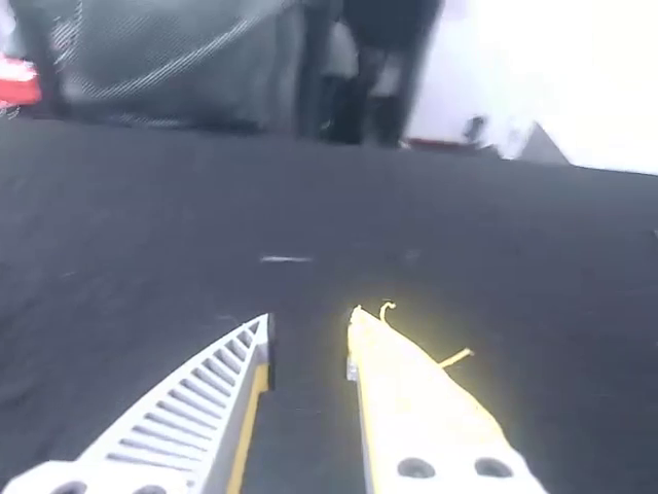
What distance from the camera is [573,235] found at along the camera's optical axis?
0.41m

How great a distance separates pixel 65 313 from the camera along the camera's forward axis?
11.16 inches

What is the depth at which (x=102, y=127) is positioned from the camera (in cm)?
44.7

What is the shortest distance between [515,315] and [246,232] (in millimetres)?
205

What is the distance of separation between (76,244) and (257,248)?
0.12 metres

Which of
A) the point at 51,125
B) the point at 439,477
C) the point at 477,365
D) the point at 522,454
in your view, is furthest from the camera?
the point at 51,125

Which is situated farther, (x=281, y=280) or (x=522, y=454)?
(x=281, y=280)

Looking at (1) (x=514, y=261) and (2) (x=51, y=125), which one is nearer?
(1) (x=514, y=261)

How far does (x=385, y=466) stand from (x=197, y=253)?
0.919 feet

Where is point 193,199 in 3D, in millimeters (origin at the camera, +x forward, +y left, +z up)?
(381, 101, 33)

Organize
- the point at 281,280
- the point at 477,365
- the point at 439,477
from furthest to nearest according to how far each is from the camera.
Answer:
the point at 281,280, the point at 477,365, the point at 439,477

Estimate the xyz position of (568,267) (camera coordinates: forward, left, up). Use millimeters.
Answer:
(375, -200, -21)

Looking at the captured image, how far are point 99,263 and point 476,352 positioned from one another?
0.26m

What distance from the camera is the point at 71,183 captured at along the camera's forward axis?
1.241ft

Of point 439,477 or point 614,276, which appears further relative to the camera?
point 614,276

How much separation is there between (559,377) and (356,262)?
151 millimetres

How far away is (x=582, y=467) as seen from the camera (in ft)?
0.83

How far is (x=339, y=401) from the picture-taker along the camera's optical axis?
10.41 inches

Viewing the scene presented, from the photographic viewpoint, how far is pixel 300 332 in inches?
11.64

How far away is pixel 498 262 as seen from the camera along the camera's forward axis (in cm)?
37.0

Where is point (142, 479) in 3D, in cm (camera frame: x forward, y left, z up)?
(6.9, 2.6, -3.5)

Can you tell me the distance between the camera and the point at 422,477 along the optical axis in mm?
75

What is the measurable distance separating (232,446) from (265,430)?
170 millimetres
